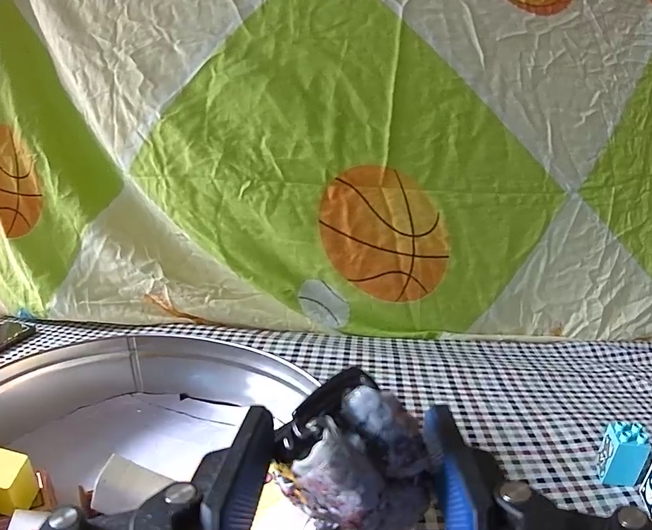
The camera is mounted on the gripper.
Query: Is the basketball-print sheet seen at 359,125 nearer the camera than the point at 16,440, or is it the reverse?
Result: Should be the point at 16,440.
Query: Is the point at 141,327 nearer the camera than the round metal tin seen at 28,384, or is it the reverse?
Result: Should be the round metal tin seen at 28,384.
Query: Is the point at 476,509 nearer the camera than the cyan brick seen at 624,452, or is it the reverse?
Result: Should be the point at 476,509.
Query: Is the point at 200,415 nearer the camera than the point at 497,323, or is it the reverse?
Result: Should be the point at 200,415.
